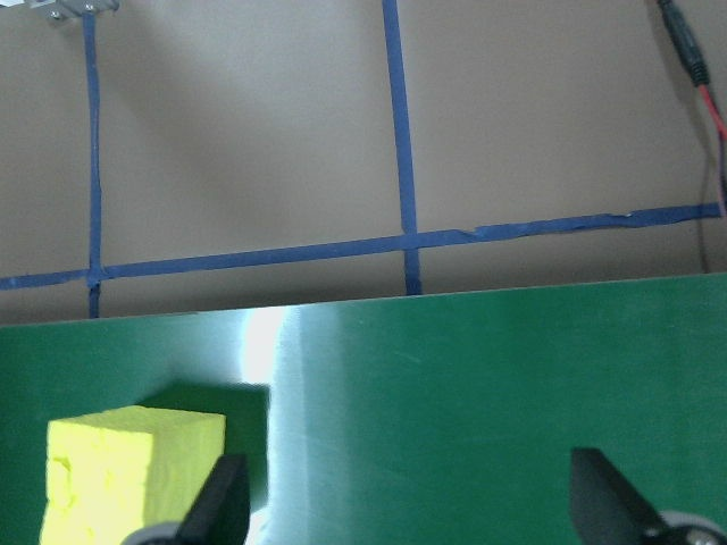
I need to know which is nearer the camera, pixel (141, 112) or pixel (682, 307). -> pixel (682, 307)
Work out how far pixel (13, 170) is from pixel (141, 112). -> 129mm
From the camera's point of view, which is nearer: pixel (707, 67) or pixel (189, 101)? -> pixel (707, 67)
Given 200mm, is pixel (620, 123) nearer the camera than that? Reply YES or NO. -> NO
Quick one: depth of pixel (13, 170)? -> 436mm
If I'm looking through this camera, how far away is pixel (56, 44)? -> 434mm
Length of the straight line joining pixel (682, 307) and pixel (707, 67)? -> 163mm
